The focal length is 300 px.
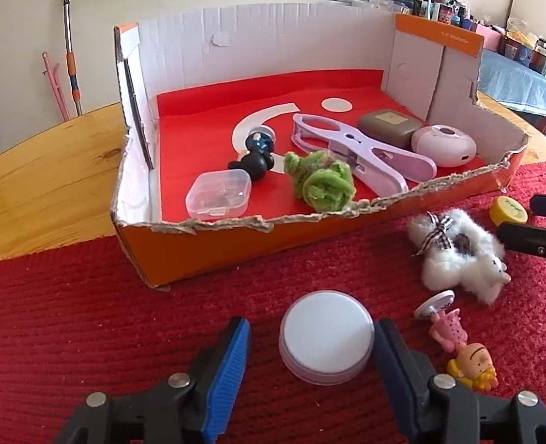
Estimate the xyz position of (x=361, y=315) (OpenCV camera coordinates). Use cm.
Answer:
(3.5, 3.7, 11.1)

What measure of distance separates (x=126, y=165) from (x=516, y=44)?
1.823 metres

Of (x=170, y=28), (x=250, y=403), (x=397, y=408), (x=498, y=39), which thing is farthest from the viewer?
(x=498, y=39)

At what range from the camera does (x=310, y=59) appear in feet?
0.967

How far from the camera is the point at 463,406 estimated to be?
53mm

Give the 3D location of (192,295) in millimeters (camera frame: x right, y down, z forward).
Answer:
(-41, 36, 142)

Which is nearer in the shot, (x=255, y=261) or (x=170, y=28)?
(x=255, y=261)

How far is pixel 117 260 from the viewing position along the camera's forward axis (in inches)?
6.27

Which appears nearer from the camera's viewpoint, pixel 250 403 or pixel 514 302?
pixel 250 403

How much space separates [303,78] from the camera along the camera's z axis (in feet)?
0.999

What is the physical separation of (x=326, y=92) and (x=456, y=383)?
1.056ft

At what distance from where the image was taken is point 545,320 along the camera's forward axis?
114 mm

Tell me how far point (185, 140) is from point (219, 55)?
0.099 meters

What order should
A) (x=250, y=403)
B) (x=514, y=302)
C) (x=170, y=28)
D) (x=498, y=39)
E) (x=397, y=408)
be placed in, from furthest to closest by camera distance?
(x=498, y=39) → (x=170, y=28) → (x=514, y=302) → (x=250, y=403) → (x=397, y=408)

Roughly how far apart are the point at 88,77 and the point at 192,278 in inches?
52.11

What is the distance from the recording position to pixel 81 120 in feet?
1.140

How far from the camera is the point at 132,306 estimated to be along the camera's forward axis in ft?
0.452

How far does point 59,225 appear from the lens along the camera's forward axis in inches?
7.56

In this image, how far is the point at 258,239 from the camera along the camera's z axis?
0.128 meters

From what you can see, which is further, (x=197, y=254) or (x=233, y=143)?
(x=233, y=143)

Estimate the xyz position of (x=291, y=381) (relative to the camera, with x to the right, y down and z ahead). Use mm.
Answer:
(6, 66, 110)

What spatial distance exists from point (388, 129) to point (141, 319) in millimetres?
223

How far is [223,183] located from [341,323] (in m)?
0.104
